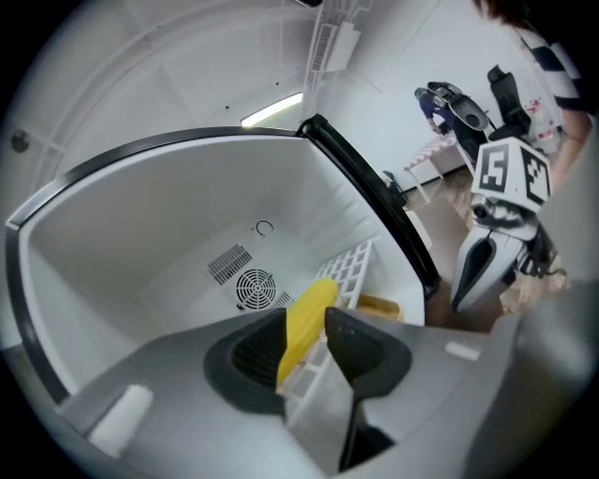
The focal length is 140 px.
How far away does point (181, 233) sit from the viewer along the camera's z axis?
169 mm

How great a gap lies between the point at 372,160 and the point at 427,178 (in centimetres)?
138.1

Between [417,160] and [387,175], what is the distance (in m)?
1.521

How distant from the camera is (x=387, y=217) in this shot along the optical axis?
10.22 inches

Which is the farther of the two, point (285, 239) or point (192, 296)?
point (285, 239)

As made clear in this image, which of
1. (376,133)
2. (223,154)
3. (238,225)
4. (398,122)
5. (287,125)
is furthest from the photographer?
(287,125)

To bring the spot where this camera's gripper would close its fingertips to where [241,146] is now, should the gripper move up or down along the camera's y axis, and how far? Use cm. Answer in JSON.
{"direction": "up", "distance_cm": 16.3}

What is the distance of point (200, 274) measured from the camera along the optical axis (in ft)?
0.745

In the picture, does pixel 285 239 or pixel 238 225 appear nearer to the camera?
pixel 238 225

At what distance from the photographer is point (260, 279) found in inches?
11.34

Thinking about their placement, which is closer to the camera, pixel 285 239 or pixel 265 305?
pixel 265 305

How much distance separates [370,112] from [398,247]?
3642 mm

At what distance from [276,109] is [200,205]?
104.75 inches

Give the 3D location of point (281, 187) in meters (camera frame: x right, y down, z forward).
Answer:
(-0.052, -0.117, 0.317)

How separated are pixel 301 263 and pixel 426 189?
3.396 metres

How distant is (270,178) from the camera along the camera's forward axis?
26.1 cm

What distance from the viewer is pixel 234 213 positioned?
267 millimetres

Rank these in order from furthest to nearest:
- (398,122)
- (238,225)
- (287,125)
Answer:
(287,125)
(398,122)
(238,225)

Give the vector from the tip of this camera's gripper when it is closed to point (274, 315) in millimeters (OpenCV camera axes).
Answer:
(-27, 0, -22)

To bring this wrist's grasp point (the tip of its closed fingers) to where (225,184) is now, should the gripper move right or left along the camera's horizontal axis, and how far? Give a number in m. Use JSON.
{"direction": "left", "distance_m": 0.117}

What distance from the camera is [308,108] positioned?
2758 mm

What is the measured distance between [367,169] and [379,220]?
0.101 meters

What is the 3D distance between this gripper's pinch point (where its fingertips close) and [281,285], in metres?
0.214

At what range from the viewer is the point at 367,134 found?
2.741 m

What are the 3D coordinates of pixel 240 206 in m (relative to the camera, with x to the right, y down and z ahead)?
(-0.124, -0.062, 0.260)

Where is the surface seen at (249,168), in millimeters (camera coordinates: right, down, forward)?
(-81, -103, 192)

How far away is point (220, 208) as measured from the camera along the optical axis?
0.210m
